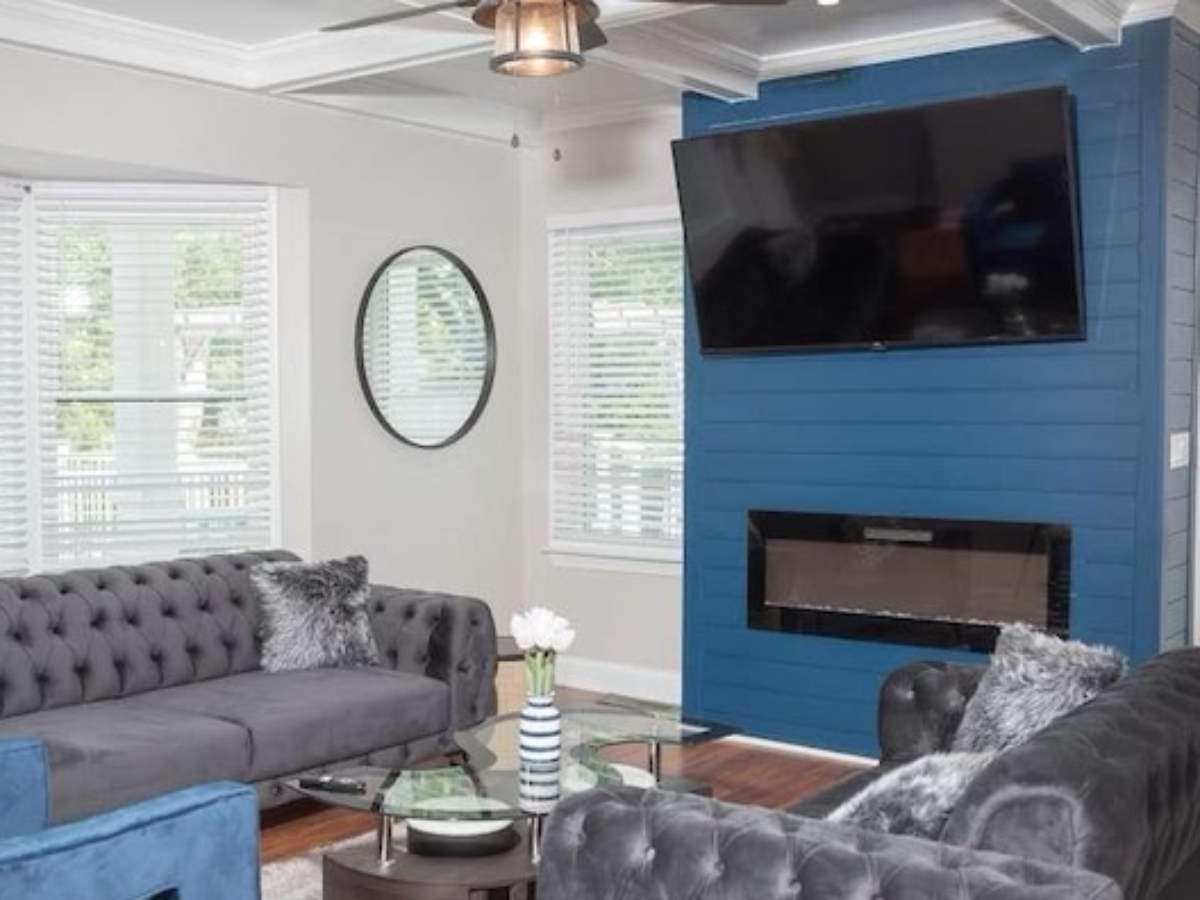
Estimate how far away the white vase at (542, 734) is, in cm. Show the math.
Edge pixels: (540, 695), (540, 764)
Physical span ≈ 17.7 cm
Span in the image = 764 - 695 = 69 px
Focal length ≈ 1440 px
Depth = focal length · physical span / span in the image = 1440 · 17.7 / 69 = 369.4 cm
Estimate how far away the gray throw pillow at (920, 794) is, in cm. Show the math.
Edge pixels: (826, 820), (994, 753)
Physical span ≈ 31.3 cm
Span in the image = √((994 - 826)² + (820 - 753)²) = 181 px
Depth = focal length · physical span / span in the image = 1440 · 31.3 / 181 = 249.0 cm
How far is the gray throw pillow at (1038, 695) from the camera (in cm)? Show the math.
Edge pixels: (951, 750), (1125, 657)
Physical span ≈ 44.6 cm
Span in the image = √((1125 - 951)² + (750 - 657)²) = 197 px
Depth = focal length · physical span / span in the image = 1440 · 44.6 / 197 = 326.0 cm
